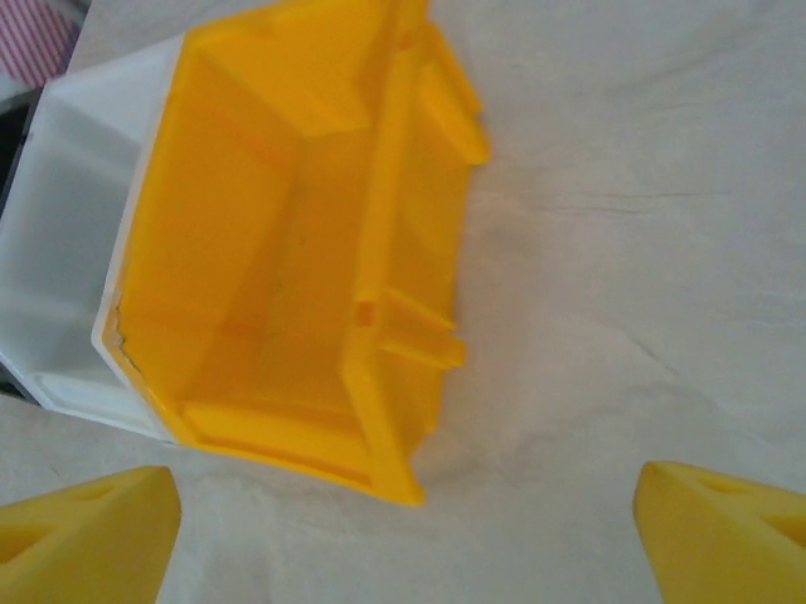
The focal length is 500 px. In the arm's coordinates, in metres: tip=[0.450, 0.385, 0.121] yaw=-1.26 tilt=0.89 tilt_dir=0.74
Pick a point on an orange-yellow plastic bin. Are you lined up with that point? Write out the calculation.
Orange-yellow plastic bin: at (278, 320)
Going straight down, the gripper lands at: (530, 479)
Error right in the picture ≈ -0.117 m
Error up in the picture ≈ 0.075 m
Picture right, in the arm's axes = (cos(yaw), sin(yaw)) = (cos(-1.26), sin(-1.26)) = (0.306, -0.952)
Picture up, in the arm's axes = (-sin(yaw), cos(yaw)) = (0.952, 0.306)
Move = error right × picture right + error up × picture up = -0.117 × (0.306, -0.952) + 0.075 × (0.952, 0.306) = (0.036, 0.134) m
Goal = tip + move = (0.450, 0.385) + (0.036, 0.134) = (0.486, 0.519) m
Length of the move = √(0.036² + 0.134²) = 0.139 m
Lined up (within 0.02 m)? 0.139 ≥ 0.02, so no
